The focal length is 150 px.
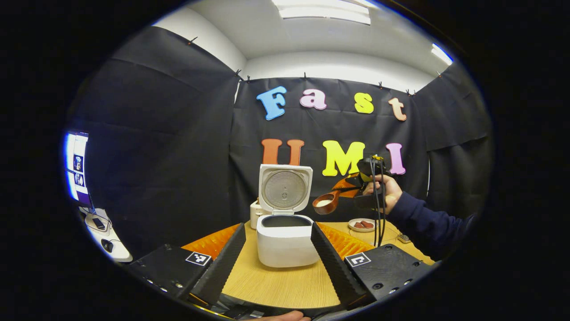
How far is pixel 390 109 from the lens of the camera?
90.1 centimetres

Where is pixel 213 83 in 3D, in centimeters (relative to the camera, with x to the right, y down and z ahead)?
(-51.8, -65.9, 78.5)

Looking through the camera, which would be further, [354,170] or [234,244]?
[354,170]

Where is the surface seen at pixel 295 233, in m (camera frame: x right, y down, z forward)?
(0.028, 0.219, 0.346)

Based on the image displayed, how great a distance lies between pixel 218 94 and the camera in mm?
860

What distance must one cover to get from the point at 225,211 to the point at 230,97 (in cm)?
102.2

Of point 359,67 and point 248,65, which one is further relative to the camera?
point 248,65

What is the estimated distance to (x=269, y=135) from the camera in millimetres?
1080

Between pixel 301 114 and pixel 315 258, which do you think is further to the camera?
pixel 301 114

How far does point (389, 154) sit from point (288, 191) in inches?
34.30

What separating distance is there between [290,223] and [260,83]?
1297 millimetres

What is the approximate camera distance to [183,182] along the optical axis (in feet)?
2.150

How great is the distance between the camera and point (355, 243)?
0.088 metres

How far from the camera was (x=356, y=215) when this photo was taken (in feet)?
2.911

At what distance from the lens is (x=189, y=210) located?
2.209ft

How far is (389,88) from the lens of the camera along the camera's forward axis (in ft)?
2.997

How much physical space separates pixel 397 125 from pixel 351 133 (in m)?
0.458

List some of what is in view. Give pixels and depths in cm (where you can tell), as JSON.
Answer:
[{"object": "monitor", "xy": [76, 169]}, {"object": "white chopstick holder", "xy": [254, 214], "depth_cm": 68.1}, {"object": "wooden table", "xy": [285, 280]}, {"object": "white rice cooker", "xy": [285, 243], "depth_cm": 32.8}, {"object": "wooden spoon", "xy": [326, 203]}]
